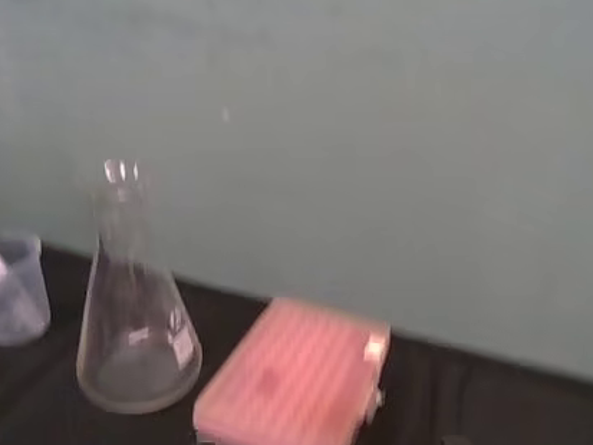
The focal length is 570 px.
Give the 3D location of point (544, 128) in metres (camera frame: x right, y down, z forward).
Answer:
(0.208, -0.078, 0.478)

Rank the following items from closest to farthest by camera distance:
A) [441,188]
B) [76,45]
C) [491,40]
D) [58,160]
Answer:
[491,40] → [441,188] → [76,45] → [58,160]

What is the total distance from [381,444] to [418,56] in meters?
0.326

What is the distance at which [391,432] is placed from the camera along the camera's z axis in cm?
46.4

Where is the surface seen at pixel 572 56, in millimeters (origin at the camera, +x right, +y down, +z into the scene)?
(216, -130, 450)

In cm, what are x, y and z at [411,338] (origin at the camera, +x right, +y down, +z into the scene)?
(12.3, 12.4, 60.0)

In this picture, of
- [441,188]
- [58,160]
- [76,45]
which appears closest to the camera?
[441,188]

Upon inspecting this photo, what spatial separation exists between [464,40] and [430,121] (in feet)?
0.236

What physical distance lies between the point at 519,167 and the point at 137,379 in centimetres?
37.8

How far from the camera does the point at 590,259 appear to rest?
50.8cm

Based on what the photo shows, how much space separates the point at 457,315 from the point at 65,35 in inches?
20.01

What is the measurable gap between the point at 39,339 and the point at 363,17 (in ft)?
1.420

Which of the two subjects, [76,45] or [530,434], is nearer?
[530,434]

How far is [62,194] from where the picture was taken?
27.67 inches

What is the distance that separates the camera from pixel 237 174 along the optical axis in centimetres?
60.3

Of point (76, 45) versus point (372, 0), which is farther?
point (76, 45)

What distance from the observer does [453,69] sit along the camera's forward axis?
48.5cm

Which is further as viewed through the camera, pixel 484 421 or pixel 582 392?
pixel 582 392

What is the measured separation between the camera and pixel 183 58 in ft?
1.879

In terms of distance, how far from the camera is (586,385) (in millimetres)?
548

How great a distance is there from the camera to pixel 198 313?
61.1cm

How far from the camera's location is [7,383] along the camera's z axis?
1.604 ft

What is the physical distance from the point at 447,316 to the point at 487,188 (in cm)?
14.6
